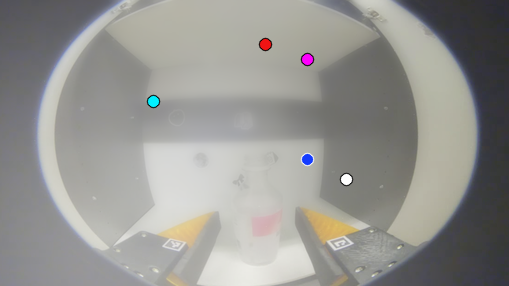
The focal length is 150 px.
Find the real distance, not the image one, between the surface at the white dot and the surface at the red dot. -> 40.9 centimetres
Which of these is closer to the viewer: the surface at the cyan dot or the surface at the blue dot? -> The surface at the cyan dot
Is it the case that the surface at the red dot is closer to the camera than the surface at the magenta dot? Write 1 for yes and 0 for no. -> 1
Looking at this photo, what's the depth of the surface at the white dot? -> 29.5 centimetres
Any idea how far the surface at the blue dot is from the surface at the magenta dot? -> 31.5 centimetres
